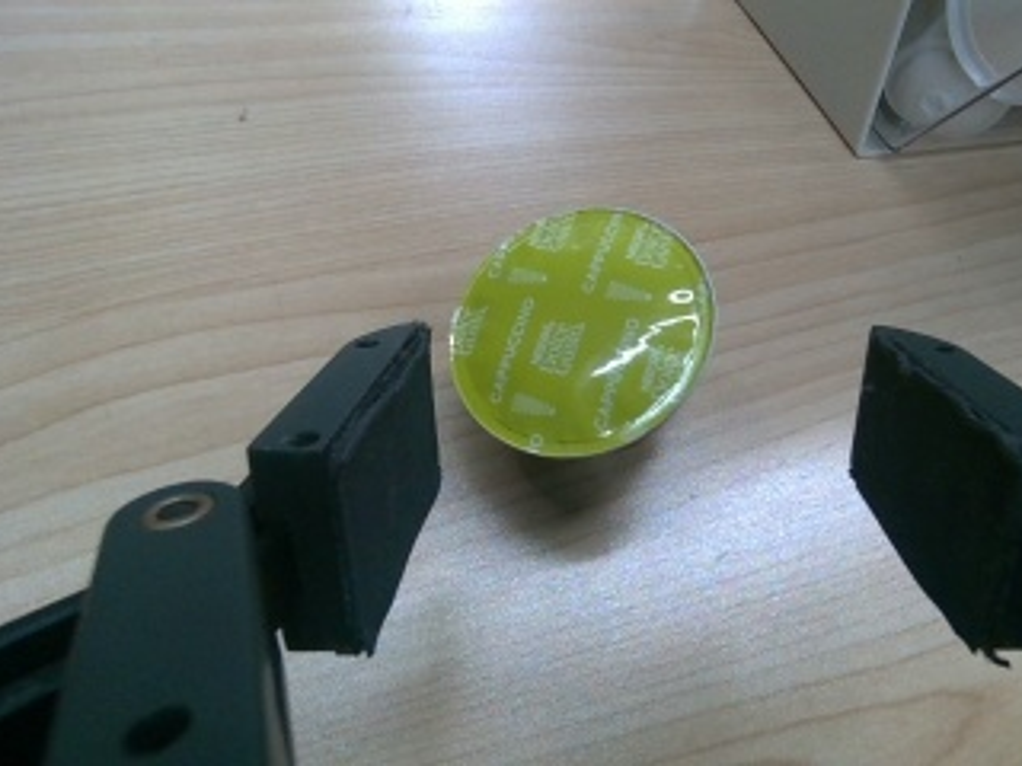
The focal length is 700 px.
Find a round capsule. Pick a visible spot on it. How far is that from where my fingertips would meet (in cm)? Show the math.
Where the fingertips would meet: at (634, 353), depth ≈ 10.8 cm
Round capsule: at (586, 330), depth ≈ 12.7 cm
Ahead = object depth − fingertip depth = 12.7 − 10.8 = 1.9 cm
Right of the fingertips ≈ -0.8 cm
Down from the fingertips ≈ -0.5 cm
Distance = √(ahead² + right² + down²) = √(1.9² + (-0.8)² + (-0.5)²) = 2.1 cm
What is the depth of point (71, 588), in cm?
12.8
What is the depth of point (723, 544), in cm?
15.0
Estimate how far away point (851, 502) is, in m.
0.160
